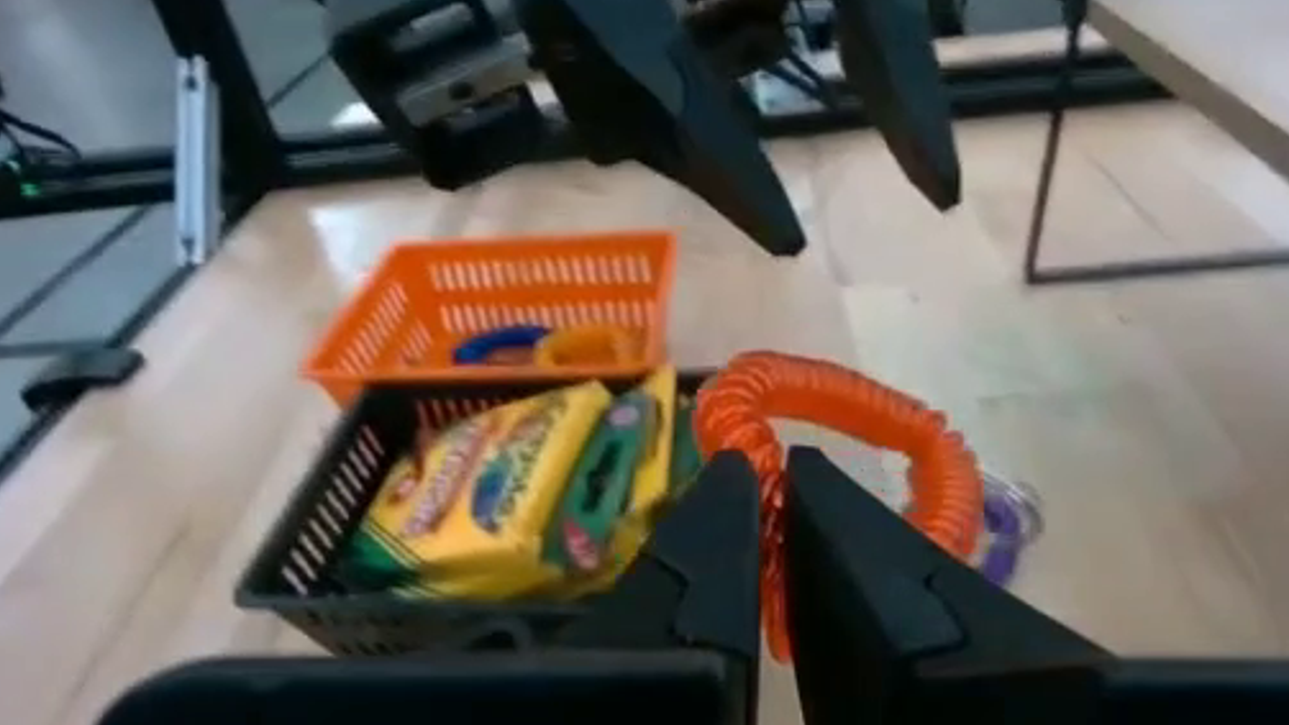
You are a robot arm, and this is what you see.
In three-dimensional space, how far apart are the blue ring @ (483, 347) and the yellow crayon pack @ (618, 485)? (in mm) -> 189
